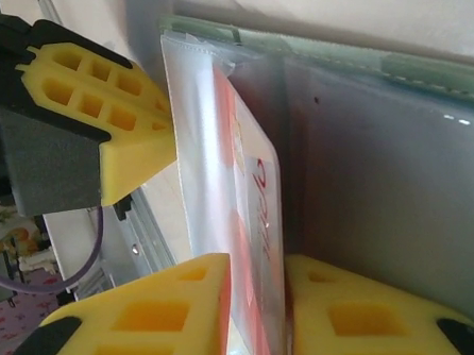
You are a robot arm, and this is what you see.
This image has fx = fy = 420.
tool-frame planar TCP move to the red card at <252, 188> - 0.1 centimeters left, then 2.1 centimeters up
